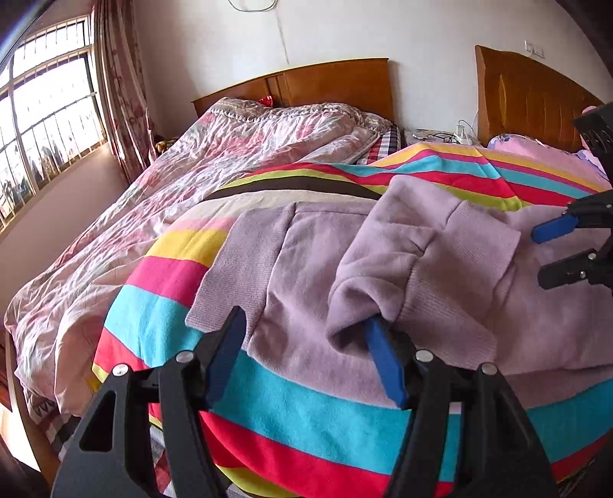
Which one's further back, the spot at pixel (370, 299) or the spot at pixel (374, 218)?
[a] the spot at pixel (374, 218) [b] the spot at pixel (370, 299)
a
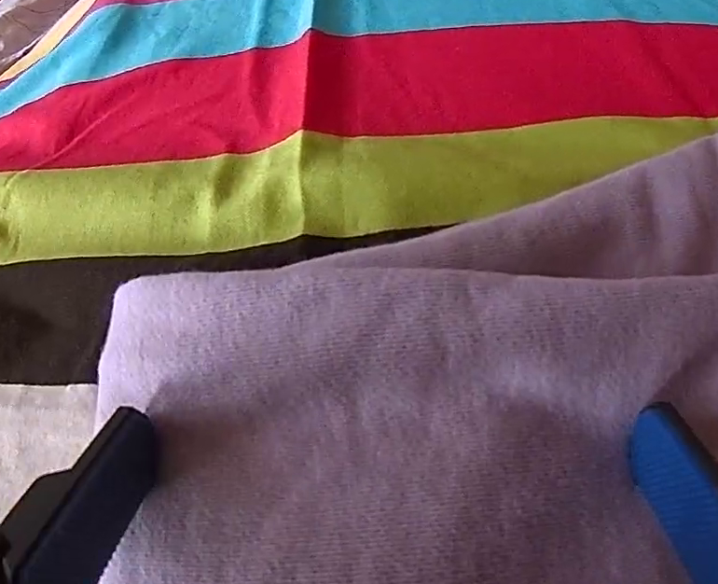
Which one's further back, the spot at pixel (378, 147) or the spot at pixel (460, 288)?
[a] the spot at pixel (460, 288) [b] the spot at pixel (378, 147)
b
